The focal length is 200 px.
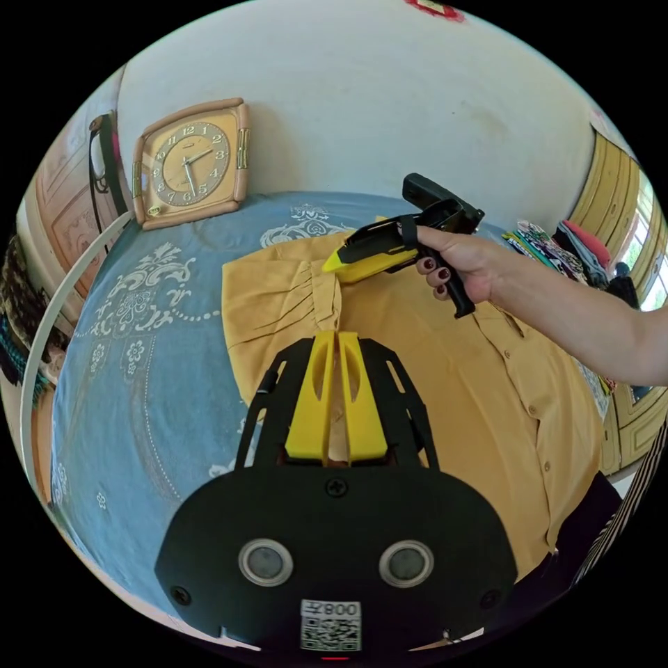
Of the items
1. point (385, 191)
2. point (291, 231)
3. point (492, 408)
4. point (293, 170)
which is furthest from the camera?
point (385, 191)

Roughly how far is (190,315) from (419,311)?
1.146ft

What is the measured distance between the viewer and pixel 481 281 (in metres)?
0.152

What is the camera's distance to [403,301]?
0.949ft

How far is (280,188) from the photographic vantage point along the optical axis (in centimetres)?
52.2

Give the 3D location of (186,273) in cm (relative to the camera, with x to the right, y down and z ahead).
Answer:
(-28.2, -12.4, 29.3)

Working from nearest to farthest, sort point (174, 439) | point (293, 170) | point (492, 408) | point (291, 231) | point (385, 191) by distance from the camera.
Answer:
point (174, 439) → point (492, 408) → point (291, 231) → point (293, 170) → point (385, 191)

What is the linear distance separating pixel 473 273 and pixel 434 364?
12.7 cm

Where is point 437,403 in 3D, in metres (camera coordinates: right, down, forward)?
(0.123, 0.078, 0.209)

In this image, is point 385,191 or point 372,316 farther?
point 385,191

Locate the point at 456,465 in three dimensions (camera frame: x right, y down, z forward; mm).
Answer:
(138, 144, 167)

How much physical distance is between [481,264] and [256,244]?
38.1 centimetres

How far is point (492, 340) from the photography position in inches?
10.80

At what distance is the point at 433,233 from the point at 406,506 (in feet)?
0.663

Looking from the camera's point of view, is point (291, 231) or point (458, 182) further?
point (458, 182)

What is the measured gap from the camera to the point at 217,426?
0.567ft

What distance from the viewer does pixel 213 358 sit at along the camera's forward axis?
214mm

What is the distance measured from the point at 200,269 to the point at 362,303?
0.987 ft

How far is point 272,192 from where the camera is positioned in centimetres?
52.1

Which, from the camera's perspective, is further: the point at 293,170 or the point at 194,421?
the point at 293,170

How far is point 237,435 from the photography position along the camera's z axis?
0.171 m

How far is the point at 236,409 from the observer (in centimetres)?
18.6

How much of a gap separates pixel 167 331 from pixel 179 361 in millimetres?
65
